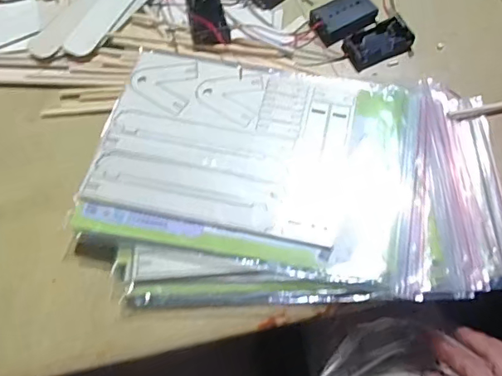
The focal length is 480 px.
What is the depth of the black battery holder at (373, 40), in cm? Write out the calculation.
Opposite edges: (345, 57), (411, 30)
True size ≈ 6.4 cm
Size in the image = sqrt((411 - 345)^2 + (57 - 30)^2) = 71 px
Depth = focal length * true size / size in the image = 480 * 6.4 / 71 = 43.3 cm
